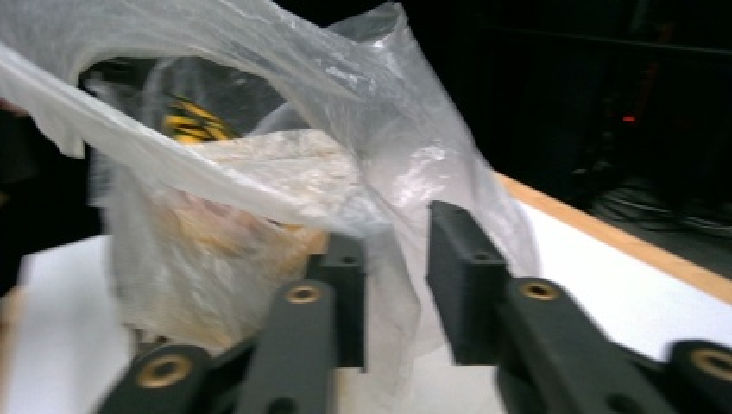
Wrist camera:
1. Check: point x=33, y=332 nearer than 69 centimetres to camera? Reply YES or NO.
YES
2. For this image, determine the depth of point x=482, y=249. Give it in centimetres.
Close to 8.1 centimetres.
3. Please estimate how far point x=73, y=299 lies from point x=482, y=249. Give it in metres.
Around 0.391 metres, point to point.
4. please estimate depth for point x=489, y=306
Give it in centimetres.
I'd estimate 7.7 centimetres.
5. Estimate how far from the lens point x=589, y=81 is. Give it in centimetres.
131.4 centimetres or so.
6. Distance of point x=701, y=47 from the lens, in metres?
Point x=701, y=47 sits about 0.829 metres away.
